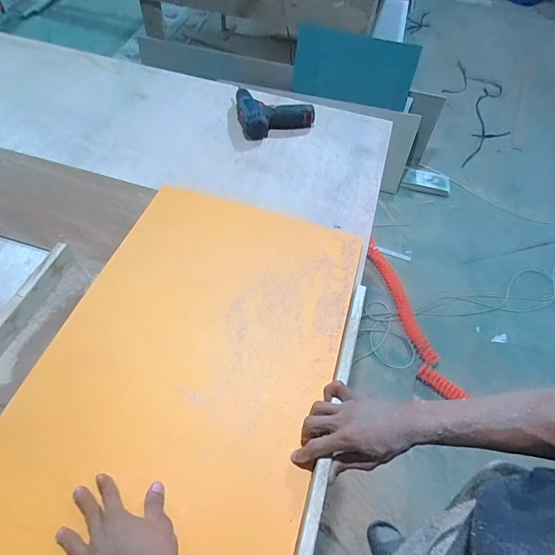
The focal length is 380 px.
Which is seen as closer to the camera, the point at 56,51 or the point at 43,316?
the point at 43,316

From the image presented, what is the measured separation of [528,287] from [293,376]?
1.54 meters

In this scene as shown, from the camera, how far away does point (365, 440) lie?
1.530ft

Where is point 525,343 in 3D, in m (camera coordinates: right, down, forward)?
(0.975, 0.259, 1.491)

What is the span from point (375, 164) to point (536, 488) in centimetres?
70.1

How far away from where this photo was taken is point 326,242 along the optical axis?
0.73m

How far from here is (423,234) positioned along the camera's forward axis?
70.97 inches

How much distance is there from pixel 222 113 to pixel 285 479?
0.87m

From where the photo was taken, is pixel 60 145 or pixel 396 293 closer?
pixel 60 145

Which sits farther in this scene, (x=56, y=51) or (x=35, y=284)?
(x=56, y=51)

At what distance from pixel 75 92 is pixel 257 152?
0.53 meters

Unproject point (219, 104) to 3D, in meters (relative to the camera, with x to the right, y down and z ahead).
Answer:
(-0.157, -0.470, 1.030)

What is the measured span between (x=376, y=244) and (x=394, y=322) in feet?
1.30

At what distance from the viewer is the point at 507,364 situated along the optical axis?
144.0 cm

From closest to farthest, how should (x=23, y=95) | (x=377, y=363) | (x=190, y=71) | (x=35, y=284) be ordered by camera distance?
(x=35, y=284)
(x=23, y=95)
(x=377, y=363)
(x=190, y=71)

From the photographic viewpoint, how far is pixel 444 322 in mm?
1557

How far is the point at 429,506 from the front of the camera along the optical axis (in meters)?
1.17

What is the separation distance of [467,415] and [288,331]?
0.912ft

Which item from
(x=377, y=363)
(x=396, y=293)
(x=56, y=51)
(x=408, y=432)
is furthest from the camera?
(x=396, y=293)

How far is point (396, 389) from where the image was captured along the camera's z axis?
1.39 metres

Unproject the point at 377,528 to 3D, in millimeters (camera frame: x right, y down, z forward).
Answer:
(304, 760, 1147)

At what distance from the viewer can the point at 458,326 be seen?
60.70 inches

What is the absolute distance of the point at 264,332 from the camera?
0.61 m
